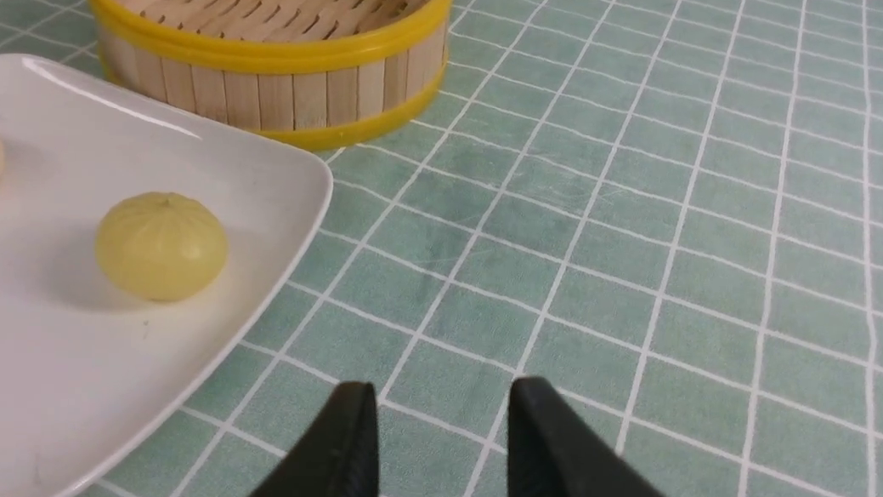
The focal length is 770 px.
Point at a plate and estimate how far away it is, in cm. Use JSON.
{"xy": [20, 394], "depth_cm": 30.9}
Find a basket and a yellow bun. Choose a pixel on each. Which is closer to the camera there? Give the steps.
Basket: pixel (275, 91), depth ≈ 41.7 cm
Yellow bun: pixel (162, 246), depth ≈ 32.7 cm
Comparison: 32.7 < 41.7
Closer to the camera: yellow bun
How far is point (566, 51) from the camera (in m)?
0.559
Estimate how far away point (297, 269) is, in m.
0.377
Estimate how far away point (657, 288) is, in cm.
38.5
